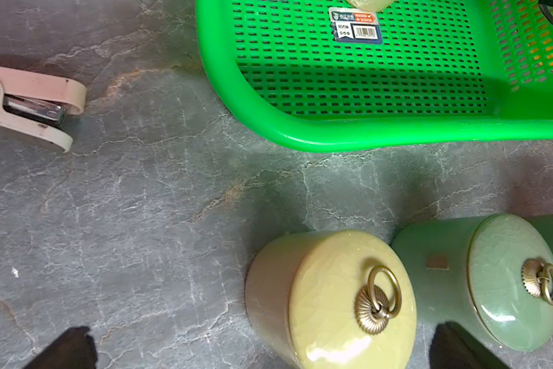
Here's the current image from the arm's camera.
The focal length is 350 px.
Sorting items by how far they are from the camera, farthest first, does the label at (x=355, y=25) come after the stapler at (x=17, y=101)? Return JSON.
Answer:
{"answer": "no"}
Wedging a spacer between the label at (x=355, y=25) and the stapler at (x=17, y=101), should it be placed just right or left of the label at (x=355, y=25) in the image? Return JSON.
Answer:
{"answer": "left"}
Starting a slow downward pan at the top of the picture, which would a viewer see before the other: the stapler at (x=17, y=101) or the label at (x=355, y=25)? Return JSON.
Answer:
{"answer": "the label"}
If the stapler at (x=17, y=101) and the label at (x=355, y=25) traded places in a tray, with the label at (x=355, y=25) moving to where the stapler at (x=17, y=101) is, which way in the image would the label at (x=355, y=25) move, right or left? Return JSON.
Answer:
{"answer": "left"}
